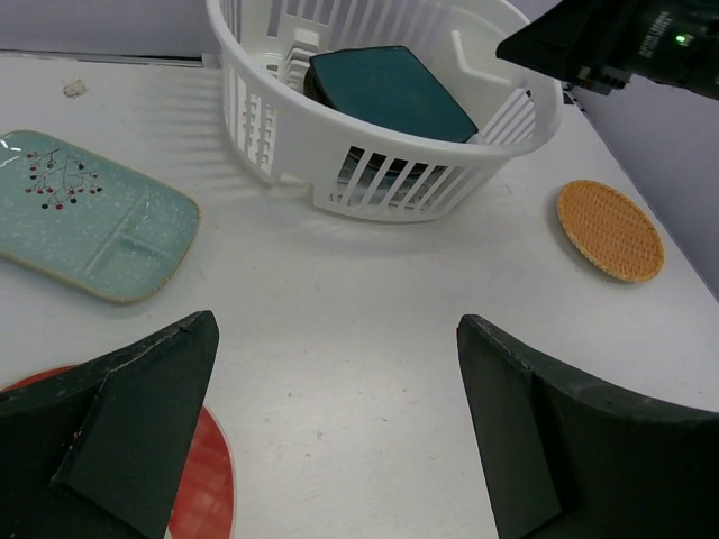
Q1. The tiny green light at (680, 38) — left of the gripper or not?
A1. no

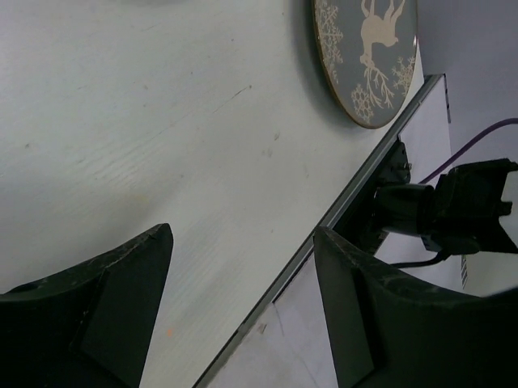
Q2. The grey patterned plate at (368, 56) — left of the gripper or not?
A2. no

